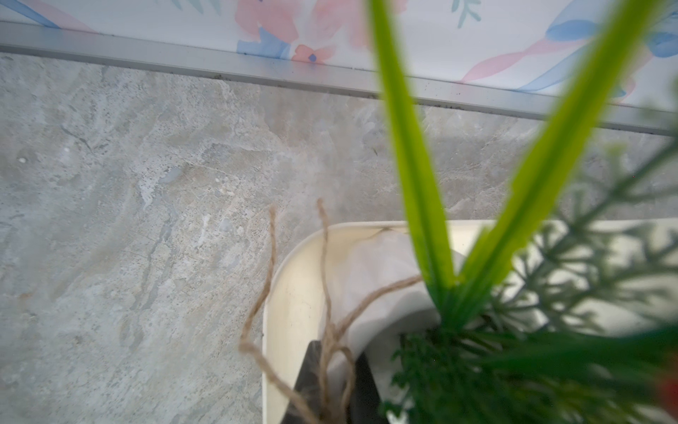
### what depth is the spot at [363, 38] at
The spot at [363, 38] sits about 21.4cm away.

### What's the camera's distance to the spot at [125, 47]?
The camera is 21.5cm from the spot at [125, 47].

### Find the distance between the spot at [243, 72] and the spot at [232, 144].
I'd say 6.8cm.

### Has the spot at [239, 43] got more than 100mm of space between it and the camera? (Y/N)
Y

